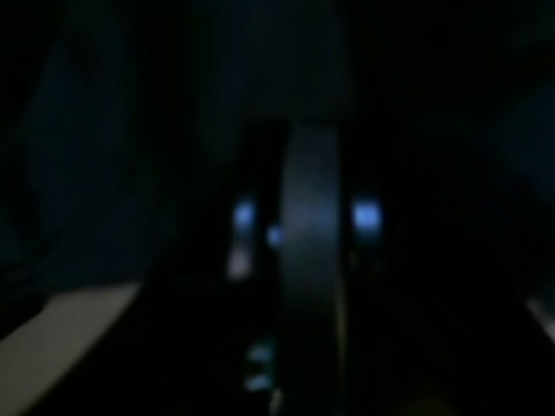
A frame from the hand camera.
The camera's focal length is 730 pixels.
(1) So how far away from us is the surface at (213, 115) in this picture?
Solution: Around 146 millimetres.
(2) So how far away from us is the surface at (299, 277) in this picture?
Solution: Around 85 millimetres.
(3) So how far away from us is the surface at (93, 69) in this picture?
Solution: Around 149 millimetres.
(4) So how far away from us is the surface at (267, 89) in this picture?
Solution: Around 140 millimetres.
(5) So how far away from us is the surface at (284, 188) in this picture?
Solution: Around 87 millimetres.
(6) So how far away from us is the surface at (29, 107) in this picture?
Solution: Around 156 millimetres.
